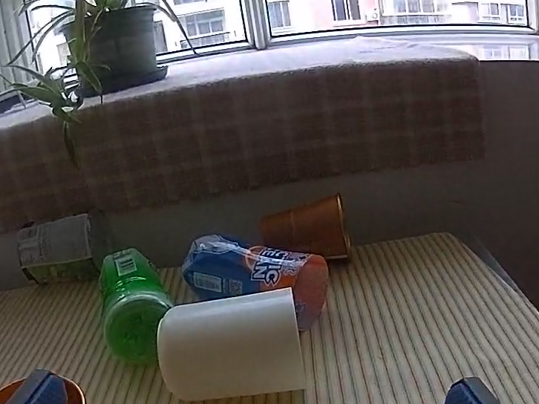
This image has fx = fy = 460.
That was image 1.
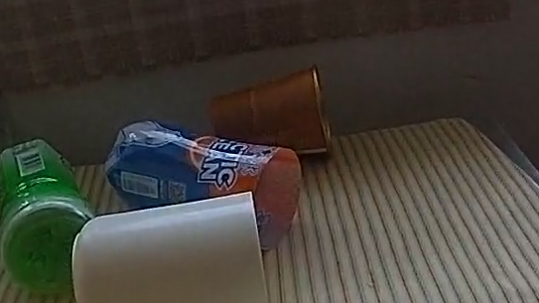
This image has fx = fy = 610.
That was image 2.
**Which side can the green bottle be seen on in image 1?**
Left.

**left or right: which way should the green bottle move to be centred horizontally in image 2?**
Right.

